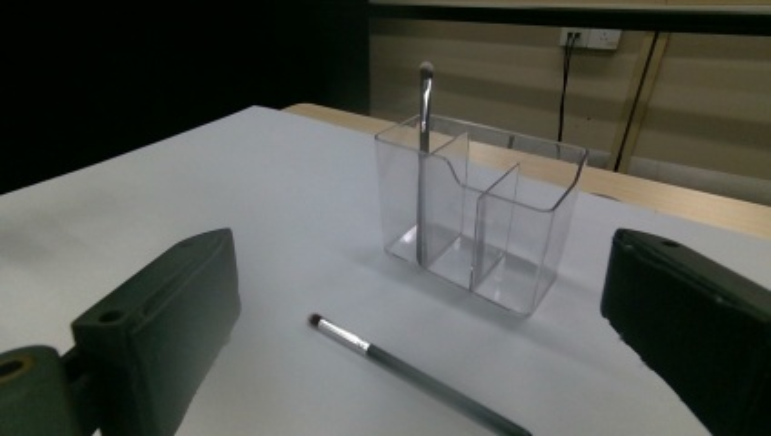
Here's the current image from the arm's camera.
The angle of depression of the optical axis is 34 degrees.
